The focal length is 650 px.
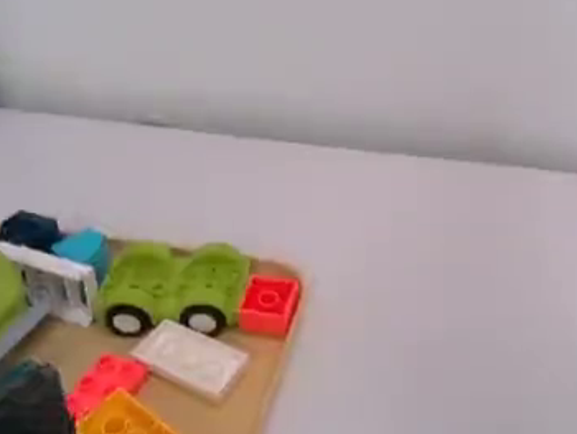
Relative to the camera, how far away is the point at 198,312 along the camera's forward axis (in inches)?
16.85

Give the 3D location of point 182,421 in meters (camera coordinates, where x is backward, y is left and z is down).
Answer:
(-0.391, 0.059, 0.116)

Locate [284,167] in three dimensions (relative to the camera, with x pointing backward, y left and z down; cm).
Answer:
(-57.9, 0.2, -4.5)

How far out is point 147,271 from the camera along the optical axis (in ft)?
1.50

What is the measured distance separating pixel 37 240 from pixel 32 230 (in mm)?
11

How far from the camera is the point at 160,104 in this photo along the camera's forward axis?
0.66 meters

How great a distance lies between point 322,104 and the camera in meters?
0.61

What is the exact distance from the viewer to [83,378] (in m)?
0.41

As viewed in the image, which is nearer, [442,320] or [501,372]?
[501,372]

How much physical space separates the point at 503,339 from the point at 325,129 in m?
0.28

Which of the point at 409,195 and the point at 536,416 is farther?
the point at 409,195

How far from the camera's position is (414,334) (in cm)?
42.8

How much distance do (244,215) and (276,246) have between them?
1.85 inches

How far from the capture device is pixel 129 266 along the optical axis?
46.2cm

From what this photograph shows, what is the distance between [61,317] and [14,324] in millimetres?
41

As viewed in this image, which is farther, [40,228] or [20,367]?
[40,228]

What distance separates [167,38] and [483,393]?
0.42 m

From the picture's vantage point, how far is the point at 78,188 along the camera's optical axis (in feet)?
1.89

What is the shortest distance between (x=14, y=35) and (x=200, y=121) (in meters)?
0.20

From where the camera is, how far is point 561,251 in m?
0.47

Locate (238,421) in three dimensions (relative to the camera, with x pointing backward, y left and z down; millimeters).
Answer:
(-388, 27, 117)

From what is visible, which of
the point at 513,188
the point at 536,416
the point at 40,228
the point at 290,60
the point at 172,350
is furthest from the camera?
the point at 290,60

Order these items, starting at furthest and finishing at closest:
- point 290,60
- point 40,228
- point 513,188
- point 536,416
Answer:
point 290,60
point 513,188
point 40,228
point 536,416
